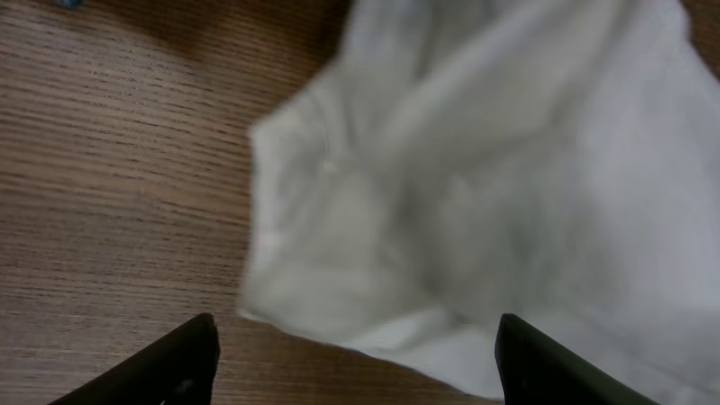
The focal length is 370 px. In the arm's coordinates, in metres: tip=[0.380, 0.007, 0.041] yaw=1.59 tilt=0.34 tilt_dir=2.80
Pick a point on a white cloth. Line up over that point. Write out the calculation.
White cloth: pixel (488, 159)
Where the gripper would land: (341, 268)
Error right in the image ≈ 0.060 m
Error up in the image ≈ 0.045 m
Image right, in the arm's axes = (cos(yaw), sin(yaw)) = (cos(1.59), sin(1.59)) = (-0.019, 1.000)
Image up, in the arm's axes = (-sin(yaw), cos(yaw)) = (-1.000, -0.019)
Move = error right × image right + error up × image up = 0.060 × (-0.019, 1.000) + 0.045 × (-1.000, -0.019) = (-0.046, 0.059) m
New position = tip + move = (0.380, 0.007) + (-0.046, 0.059) = (0.334, 0.066) m
Distance to move = √((-0.046)² + 0.059²) = 0.075 m
Lined up before moving (within 0.02 m)? 0.075 ≥ 0.02, so no
